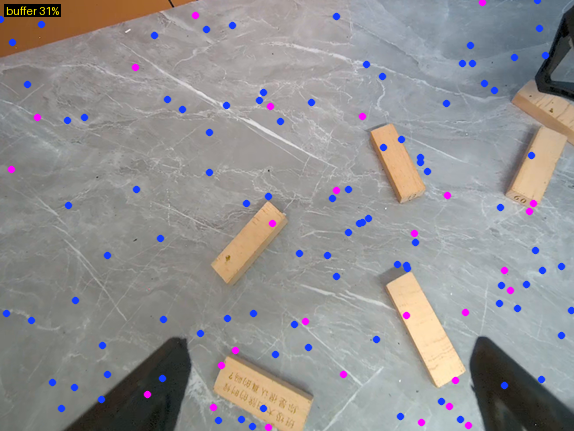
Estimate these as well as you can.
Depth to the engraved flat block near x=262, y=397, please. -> 222 mm.
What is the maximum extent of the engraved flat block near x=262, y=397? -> 75 mm.
